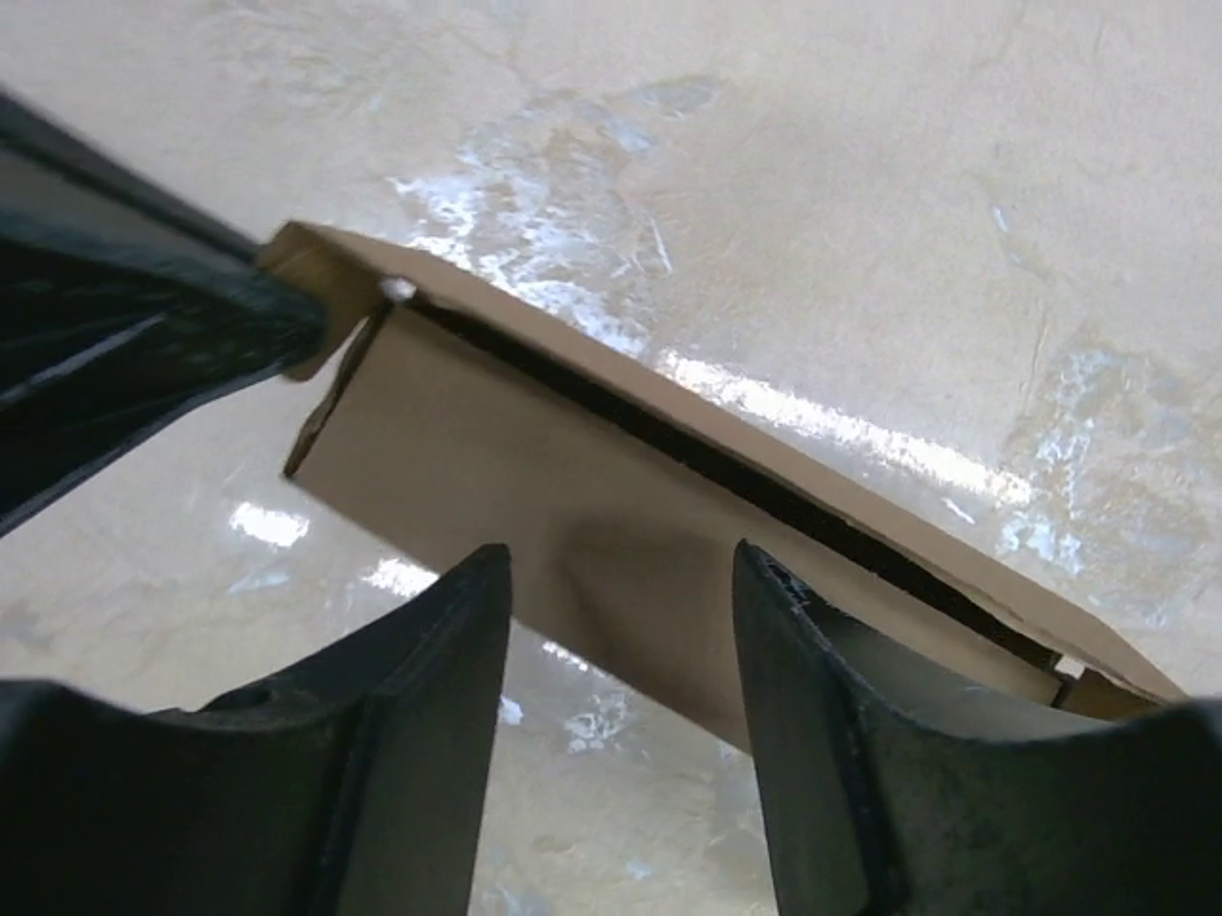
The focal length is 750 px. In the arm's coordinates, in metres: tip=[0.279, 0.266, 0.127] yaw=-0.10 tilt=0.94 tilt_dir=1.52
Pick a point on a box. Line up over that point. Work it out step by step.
Box: pixel (472, 424)
Going straight down, the gripper lands at: (625, 555)
Offset right in the image ~ -0.034 m
Offset up in the image ~ 0.029 m
Image right, in the arm's axes = (cos(yaw), sin(yaw)) = (cos(-0.10), sin(-0.10)) = (0.995, -0.100)
Image up, in the arm's axes = (-sin(yaw), cos(yaw)) = (0.100, 0.995)
Move = offset right * image right + offset up * image up = -0.034 * (0.995, -0.100) + 0.029 * (0.100, 0.995) = (-0.031, 0.032) m
New position = tip + move = (0.279, 0.266) + (-0.031, 0.032) = (0.248, 0.298) m
Length of the move = sqrt((-0.031)**2 + 0.032**2) = 0.045 m
Already lined up (within 0.02 m)? 0.045 >= 0.02, so no
